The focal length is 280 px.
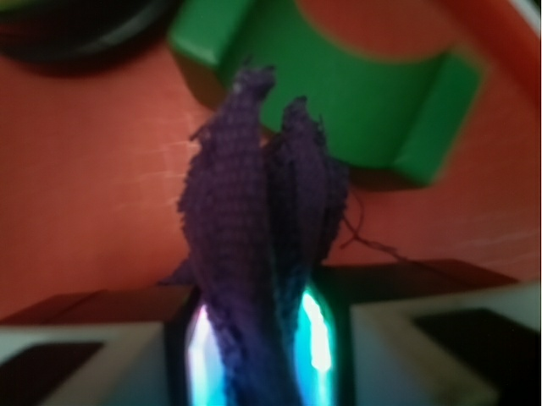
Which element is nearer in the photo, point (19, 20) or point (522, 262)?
point (19, 20)

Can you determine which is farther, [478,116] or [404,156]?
[478,116]

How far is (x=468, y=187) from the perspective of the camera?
0.288 ft

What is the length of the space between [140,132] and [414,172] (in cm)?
7.9

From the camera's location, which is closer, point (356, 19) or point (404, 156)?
point (404, 156)

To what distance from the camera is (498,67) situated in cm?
8.6

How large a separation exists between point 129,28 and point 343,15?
0.07 metres

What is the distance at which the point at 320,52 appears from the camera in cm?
8.5

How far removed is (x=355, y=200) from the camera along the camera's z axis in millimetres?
88

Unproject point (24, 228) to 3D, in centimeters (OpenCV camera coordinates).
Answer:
(-8.0, 0.7, 9.0)

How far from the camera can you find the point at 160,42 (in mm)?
87

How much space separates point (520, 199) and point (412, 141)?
2.52 inches

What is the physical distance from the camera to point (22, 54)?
0.08 m

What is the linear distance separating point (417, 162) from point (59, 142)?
0.10 metres

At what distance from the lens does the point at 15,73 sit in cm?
8.7

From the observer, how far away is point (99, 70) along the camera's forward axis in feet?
0.28

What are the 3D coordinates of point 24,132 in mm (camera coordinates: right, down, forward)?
(-79, -25, 88)

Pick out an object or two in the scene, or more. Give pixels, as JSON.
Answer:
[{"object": "rag", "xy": [258, 228]}, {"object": "green arch-shaped block", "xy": [356, 93]}]
